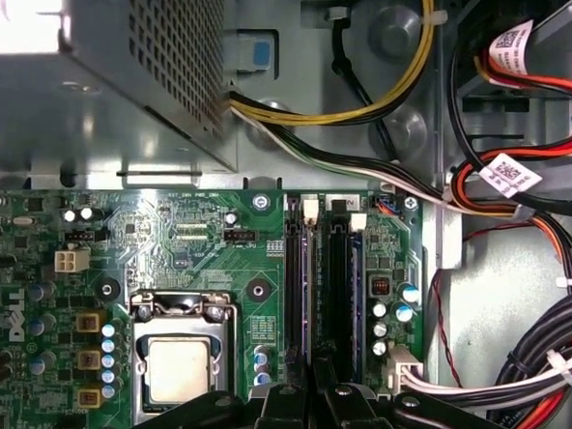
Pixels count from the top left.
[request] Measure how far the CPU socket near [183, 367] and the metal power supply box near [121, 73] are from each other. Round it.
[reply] ~16 centimeters
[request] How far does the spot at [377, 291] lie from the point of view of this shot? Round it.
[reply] ~18 centimeters
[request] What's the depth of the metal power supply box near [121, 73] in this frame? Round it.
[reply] ~6 centimeters
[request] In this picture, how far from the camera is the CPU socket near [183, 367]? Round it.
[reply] ~18 centimeters
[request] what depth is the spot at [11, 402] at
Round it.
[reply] ~19 centimeters
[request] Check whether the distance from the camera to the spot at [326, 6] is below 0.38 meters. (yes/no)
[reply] Yes
